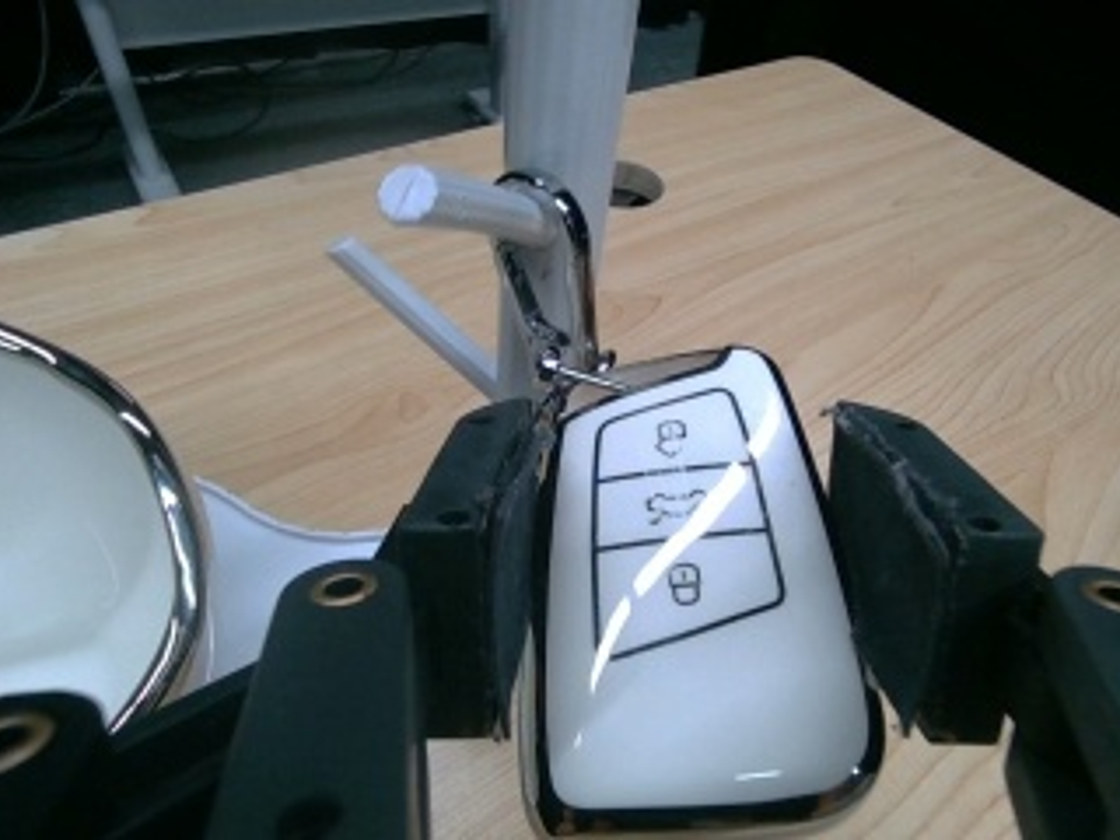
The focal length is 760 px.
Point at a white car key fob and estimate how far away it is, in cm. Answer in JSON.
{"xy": [705, 708], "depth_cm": 8.1}
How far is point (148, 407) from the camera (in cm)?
27.0
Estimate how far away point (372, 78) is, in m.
1.93
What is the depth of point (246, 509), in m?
0.23
